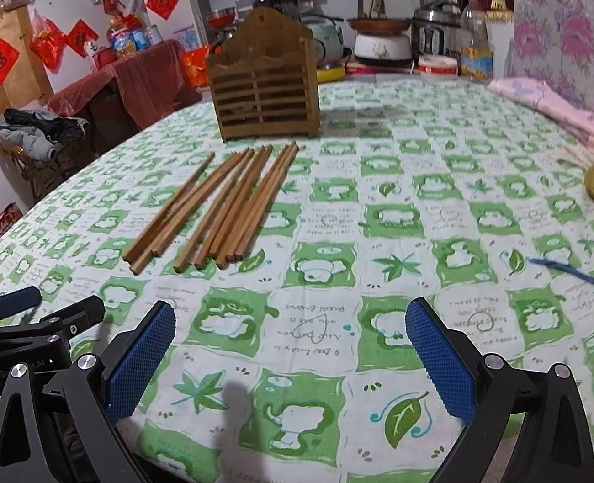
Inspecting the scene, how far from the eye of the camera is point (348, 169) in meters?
0.28

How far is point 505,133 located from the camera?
315mm

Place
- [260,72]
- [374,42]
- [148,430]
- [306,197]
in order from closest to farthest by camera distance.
1. [148,430]
2. [306,197]
3. [260,72]
4. [374,42]

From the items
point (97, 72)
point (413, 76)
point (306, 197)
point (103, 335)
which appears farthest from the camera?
point (97, 72)

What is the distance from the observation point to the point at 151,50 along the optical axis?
146.1 centimetres

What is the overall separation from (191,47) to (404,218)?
2671 millimetres

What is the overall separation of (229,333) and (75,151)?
215.2 cm

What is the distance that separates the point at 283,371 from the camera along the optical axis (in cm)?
12.6

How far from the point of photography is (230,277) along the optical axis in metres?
0.18

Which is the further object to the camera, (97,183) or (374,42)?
(374,42)

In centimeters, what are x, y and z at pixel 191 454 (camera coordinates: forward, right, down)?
(9.3, -4.6, 9.7)

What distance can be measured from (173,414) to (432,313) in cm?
12.4

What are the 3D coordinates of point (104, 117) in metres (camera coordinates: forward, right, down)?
(1.792, -1.628, -1.020)

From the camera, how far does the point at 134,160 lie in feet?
1.34

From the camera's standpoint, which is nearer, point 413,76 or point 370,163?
point 370,163

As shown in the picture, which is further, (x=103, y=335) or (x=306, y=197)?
(x=306, y=197)

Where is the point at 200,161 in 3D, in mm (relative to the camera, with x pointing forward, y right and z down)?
(345, -128, -105)

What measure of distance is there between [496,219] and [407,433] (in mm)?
177

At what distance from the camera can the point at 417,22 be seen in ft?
2.38

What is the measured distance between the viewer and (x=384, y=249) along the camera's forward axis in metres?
0.18

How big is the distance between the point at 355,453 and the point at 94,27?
3315 mm

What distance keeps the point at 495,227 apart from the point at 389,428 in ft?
0.55

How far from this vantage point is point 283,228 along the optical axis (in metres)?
0.21
